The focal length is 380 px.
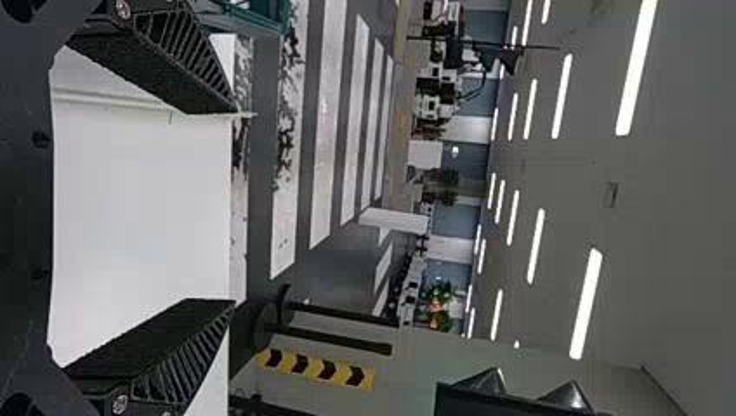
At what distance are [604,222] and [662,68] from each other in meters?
1.457

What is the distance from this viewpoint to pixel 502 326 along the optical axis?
25.428ft

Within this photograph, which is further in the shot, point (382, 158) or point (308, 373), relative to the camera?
point (382, 158)

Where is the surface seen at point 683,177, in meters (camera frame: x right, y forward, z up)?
(2.199, 2.603, 0.200)

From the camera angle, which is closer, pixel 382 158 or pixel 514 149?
pixel 382 158

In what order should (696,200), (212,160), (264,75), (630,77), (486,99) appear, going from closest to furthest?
(212,160) → (264,75) → (696,200) → (630,77) → (486,99)

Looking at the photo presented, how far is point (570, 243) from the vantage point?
181.82 inches

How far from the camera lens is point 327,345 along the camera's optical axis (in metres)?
2.682

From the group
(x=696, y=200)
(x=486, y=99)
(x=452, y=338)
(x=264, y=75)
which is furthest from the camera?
(x=486, y=99)

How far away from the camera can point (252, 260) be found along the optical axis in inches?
90.85

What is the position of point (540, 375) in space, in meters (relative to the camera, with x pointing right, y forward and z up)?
(1.198, 2.595, -1.178)

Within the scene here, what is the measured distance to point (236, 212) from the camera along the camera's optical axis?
2.061 meters

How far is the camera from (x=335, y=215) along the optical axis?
3965 millimetres

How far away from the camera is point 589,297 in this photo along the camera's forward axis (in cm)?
381.6

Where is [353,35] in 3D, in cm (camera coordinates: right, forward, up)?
(-14.9, 375.4, 171.3)

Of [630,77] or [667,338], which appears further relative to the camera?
[630,77]

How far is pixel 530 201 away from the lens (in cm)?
703.7

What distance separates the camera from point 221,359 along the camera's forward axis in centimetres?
66.7

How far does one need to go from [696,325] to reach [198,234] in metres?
2.916

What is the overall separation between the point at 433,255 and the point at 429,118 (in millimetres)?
5628

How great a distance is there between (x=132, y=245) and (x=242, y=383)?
7.423 feet

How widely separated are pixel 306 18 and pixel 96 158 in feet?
8.490

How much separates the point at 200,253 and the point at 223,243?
2.37 inches
